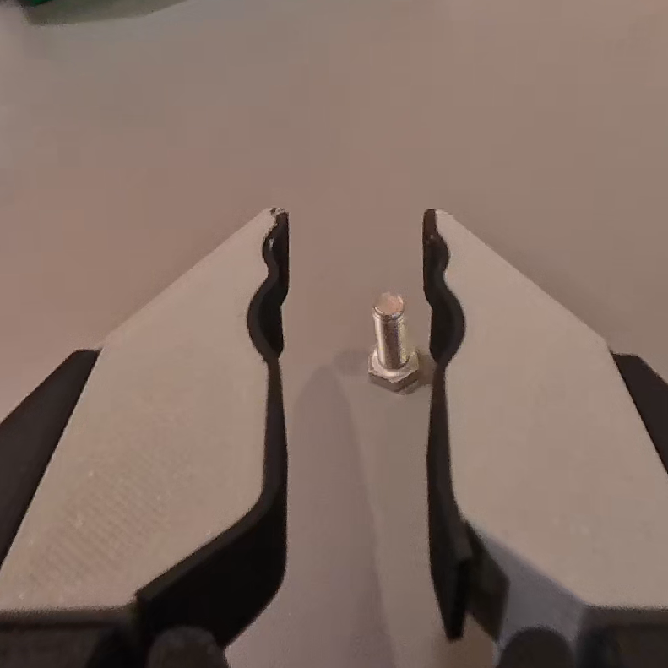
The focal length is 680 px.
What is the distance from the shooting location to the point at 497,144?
0.267 meters

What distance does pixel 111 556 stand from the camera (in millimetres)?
70

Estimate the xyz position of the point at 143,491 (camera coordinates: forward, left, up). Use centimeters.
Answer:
(7.6, 2.1, -1.7)

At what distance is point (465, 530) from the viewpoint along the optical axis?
7.2 centimetres

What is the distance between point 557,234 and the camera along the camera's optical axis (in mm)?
240

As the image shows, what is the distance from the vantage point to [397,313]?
0.192 metres

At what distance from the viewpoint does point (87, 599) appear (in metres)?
0.067

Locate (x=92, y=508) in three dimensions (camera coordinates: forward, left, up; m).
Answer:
(0.075, 0.026, -0.018)

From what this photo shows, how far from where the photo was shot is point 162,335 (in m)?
0.098

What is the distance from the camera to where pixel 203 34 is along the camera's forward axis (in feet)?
1.088

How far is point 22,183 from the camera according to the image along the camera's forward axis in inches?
11.33
